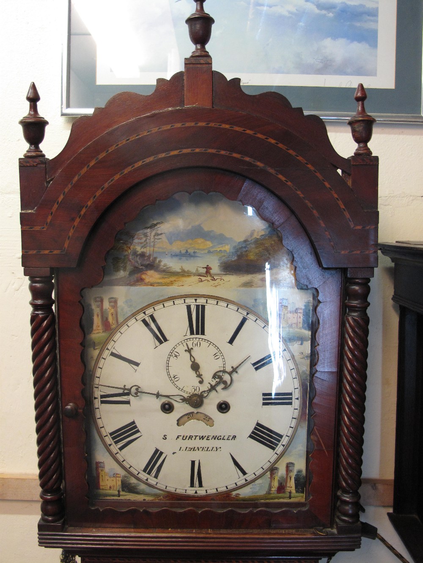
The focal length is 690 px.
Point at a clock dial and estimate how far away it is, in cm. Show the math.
Location: (196, 395)
Endpoints: (94, 381), (299, 410)
Apparent span = √((299 - 94)² + (410 - 381)²) = 207 px
Physical span ≈ 31.5 cm
Distance from the camera = focal length × physical span / apparent span = 690 × 31.5 / 207 = 105.0 cm
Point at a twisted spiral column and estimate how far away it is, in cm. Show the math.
Location: (46, 397)
Endpoints: (39, 277), (51, 522)
Apparent span = √((51 - 39)² + (522 - 277)²) = 245 px
Physical span ≈ 36.6 cm
Distance from the camera = focal length × physical span / apparent span = 690 × 36.6 / 245 = 103.1 cm
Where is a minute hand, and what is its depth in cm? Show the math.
Location: (139, 391)
Endpoints: (99, 384), (185, 399)
Apparent span = √((185 - 99)² + (399 - 384)²) = 87 px
Physical span ≈ 13.4 cm
Distance from the camera = focal length × physical span / apparent span = 690 × 13.4 / 87 = 106.3 cm
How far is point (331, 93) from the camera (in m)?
1.241
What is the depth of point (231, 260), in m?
1.038
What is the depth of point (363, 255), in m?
0.998
